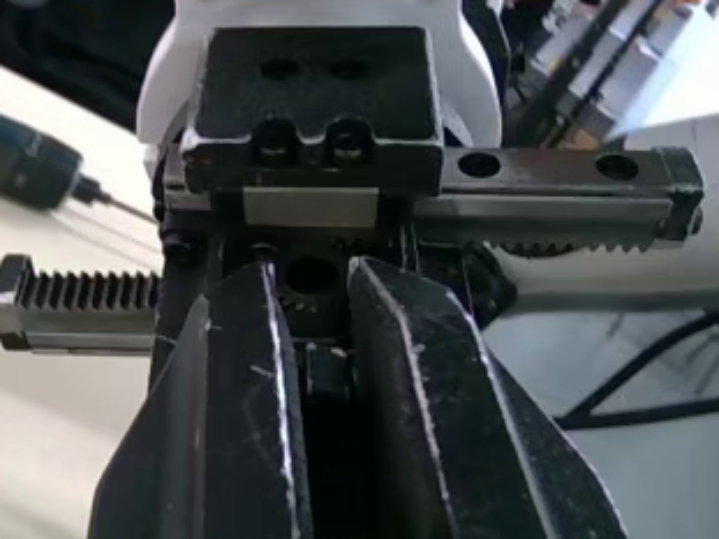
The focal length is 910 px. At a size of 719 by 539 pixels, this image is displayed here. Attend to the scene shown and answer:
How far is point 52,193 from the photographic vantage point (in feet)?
1.568

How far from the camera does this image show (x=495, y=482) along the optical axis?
2.53 inches

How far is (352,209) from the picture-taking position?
4.96 inches

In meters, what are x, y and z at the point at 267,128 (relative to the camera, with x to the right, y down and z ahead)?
(-0.013, -0.019, 0.122)

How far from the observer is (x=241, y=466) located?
0.062 meters

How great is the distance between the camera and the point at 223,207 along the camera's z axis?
0.126m

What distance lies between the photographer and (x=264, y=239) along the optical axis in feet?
0.420

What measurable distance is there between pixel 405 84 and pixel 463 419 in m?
0.071

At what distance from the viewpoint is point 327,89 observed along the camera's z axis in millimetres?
127

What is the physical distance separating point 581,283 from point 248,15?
0.758 ft

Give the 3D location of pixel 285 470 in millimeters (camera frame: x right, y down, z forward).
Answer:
(-5, 14, 63)

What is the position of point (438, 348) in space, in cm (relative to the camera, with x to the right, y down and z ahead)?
(0.6, 0.6, 7.5)

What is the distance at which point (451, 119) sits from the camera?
14.6 centimetres

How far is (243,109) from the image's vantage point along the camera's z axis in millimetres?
124

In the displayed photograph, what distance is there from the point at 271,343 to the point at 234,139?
0.054 m

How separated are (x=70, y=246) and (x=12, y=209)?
3.6 cm
